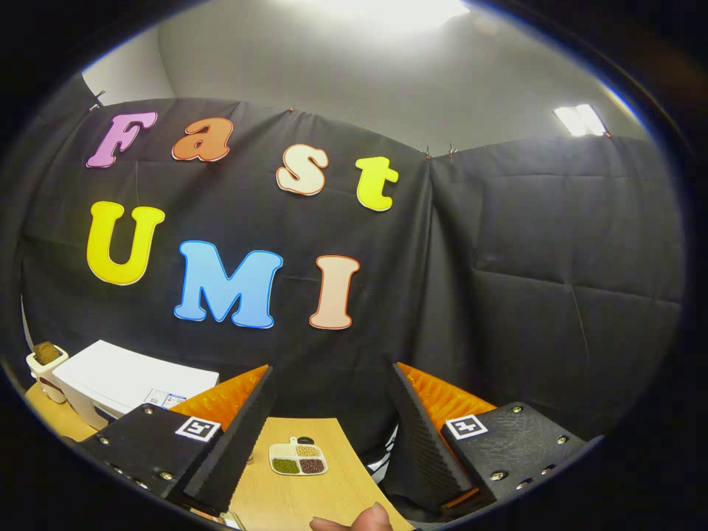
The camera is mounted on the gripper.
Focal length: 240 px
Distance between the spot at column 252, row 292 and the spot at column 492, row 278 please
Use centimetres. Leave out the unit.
74.3
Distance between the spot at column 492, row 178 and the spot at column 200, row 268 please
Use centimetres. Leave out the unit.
105.6
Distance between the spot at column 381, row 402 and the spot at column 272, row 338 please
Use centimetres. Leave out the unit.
58.0
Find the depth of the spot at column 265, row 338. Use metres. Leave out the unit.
0.646
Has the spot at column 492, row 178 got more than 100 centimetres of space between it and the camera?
No.
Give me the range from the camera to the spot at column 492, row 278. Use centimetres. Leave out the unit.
66.8
